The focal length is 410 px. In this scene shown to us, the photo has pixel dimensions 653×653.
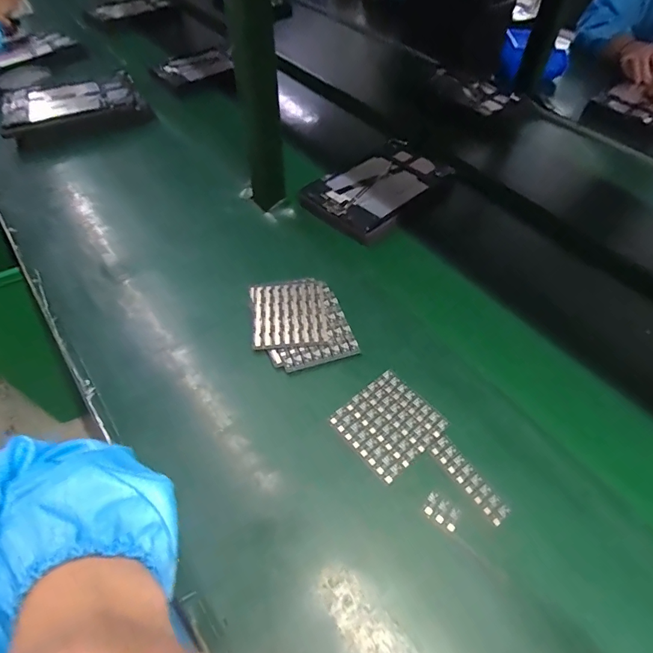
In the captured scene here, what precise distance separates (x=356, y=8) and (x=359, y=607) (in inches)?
64.05

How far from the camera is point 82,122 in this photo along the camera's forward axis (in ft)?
2.859

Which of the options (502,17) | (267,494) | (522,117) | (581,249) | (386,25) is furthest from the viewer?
(386,25)

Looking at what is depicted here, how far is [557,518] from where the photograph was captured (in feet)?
1.371

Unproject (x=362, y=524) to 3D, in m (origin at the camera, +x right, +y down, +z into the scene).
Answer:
(0.035, 0.192, 0.402)

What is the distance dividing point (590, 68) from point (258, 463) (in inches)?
49.97

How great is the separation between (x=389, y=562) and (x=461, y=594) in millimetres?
68

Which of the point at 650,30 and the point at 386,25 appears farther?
the point at 386,25

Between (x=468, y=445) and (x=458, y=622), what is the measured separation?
16.9 centimetres

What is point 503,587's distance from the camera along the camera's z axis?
14.90 inches

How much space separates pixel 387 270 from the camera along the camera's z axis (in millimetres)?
601

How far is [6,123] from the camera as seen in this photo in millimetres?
873

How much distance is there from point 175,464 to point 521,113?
98.1 cm

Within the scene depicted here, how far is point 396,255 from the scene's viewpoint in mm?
621

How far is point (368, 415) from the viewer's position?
467 mm

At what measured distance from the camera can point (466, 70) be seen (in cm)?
112.5

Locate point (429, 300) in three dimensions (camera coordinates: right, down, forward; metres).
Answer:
(0.142, -0.035, 0.576)

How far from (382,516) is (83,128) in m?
0.970

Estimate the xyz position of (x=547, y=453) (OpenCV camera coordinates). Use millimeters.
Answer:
(249, 143, 468)

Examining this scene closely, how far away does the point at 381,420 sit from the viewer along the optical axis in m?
0.463

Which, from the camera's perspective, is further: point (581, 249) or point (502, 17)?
point (502, 17)

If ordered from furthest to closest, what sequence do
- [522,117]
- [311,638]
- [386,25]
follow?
[386,25], [522,117], [311,638]

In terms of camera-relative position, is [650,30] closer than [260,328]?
No
